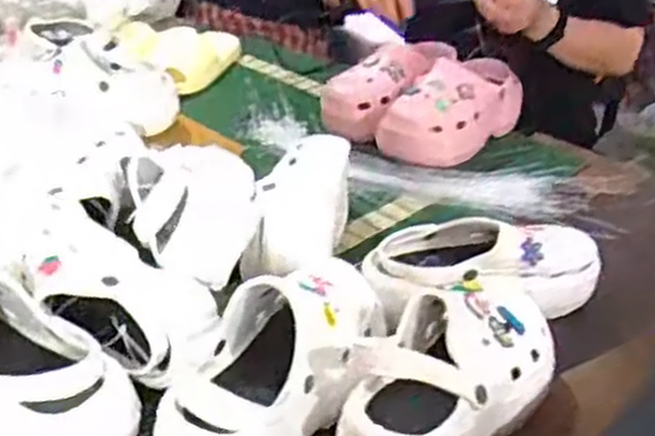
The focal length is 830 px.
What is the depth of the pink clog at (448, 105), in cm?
117.1
